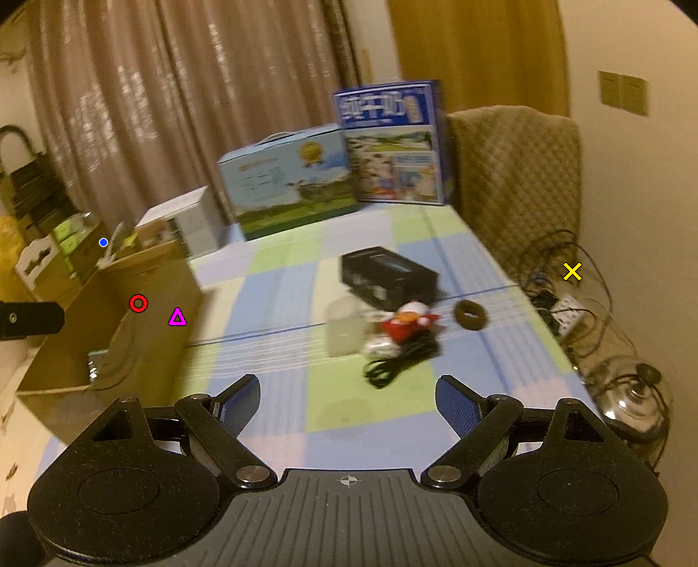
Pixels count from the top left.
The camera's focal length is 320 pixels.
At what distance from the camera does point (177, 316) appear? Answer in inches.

18.7 in

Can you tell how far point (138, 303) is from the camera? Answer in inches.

14.5 in

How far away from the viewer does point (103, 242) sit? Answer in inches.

46.6 in

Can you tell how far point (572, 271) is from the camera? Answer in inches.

34.2 in

